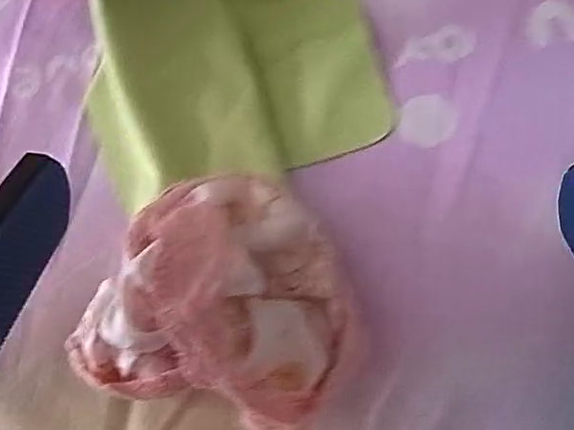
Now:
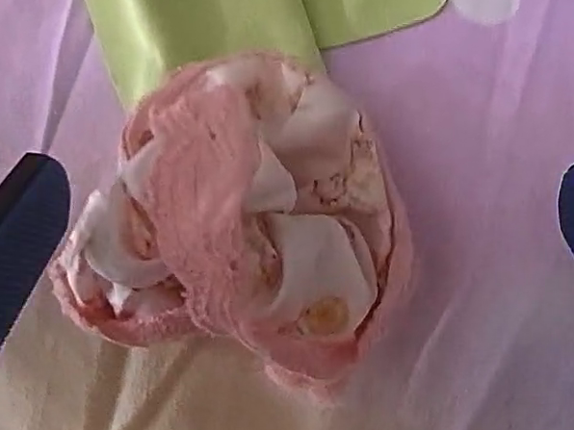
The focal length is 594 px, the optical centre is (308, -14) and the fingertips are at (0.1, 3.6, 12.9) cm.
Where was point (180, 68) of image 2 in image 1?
[173, 185]
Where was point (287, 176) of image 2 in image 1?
[258, 270]
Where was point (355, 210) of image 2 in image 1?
[312, 296]
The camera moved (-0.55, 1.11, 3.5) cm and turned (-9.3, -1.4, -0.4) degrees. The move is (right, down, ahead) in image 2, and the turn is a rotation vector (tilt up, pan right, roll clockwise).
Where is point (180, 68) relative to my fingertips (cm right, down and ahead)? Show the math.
In image 1: (173, 185)
Lens distortion: too large to triangulate
Depth by eye ~ 13.1 cm
Right of the camera = (x - centre x) * depth / focal length = (180 - 308) * 13.1 / 594 = -2.8 cm
Down from the camera = (y - centre y) * depth / focal length = (68 - (-14)) * 13.1 / 594 = 1.8 cm
From the fingertips = (right, down, depth) - fingertips = (-2.8, 1.8, 13.1) - (0.1, 3.6, 12.9) = (-2.9, -1.8, 0.2) cm
Between the fingers? maybe
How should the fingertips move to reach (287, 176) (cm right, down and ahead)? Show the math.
In image 1: (258, 270)
Lens distortion: too large to triangulate
Depth by eye ~ 9.9 cm
Right of the camera = (x - centre x) * depth / focal length = (287 - 308) * 9.9 / 594 = -0.4 cm
Down from the camera = (y - centre y) * depth / focal length = (176 - (-14)) * 9.9 / 594 = 3.2 cm
From the fingertips = (right, down, depth) - fingertips = (-0.4, 3.2, 9.9) - (0.1, 3.6, 12.9) = (-0.5, -0.4, -3.0) cm
Between the fingers? maybe
